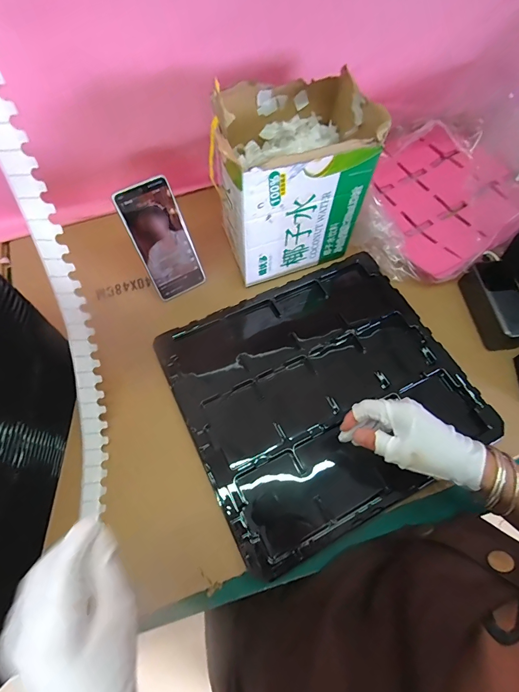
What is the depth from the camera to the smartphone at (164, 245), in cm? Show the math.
Opposite edges: (136, 184), (184, 292)
True size parallel to the image plane ≈ 17.3 cm
Size in the image = √((184 − 136)² + (292 − 184)²) = 118 px
Focal length ≈ 360 px
Depth = focal length × true size ÷ size in the image = 360 × 17.3 ÷ 118 = 52.8 cm
